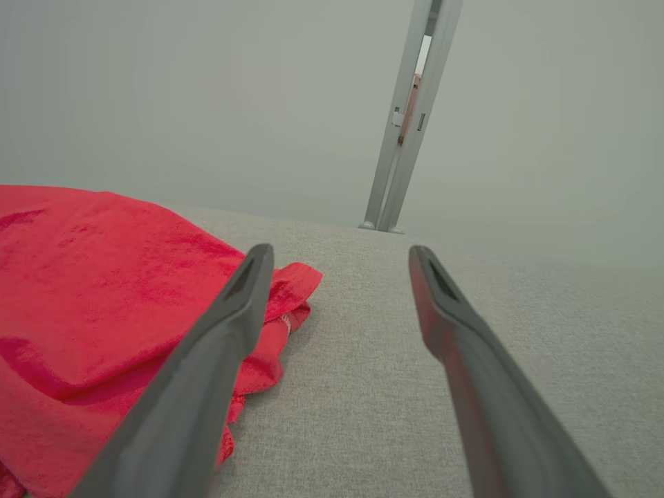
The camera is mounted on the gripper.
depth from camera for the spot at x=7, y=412 roughly 14.2 cm
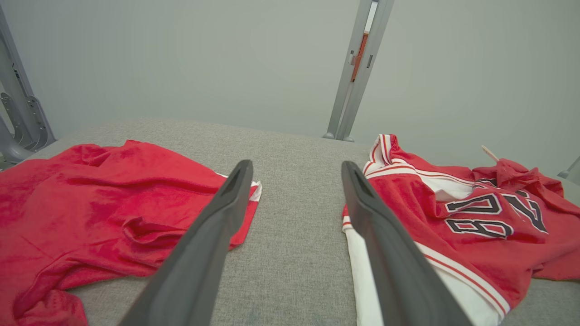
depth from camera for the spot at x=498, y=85 roughly 65.6 cm
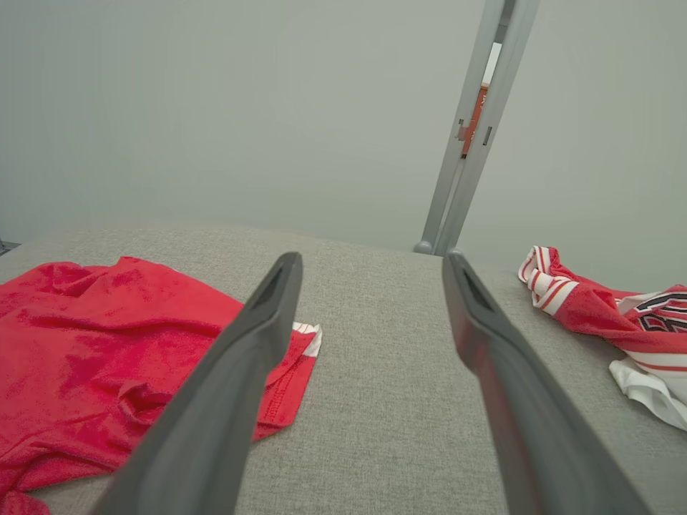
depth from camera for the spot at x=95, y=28 roughly 59.7 cm
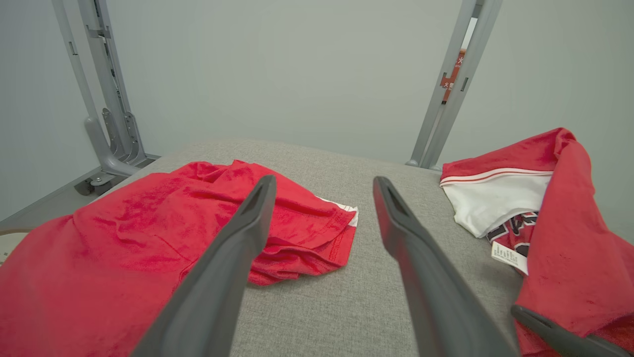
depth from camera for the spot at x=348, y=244 roughly 25.7 cm
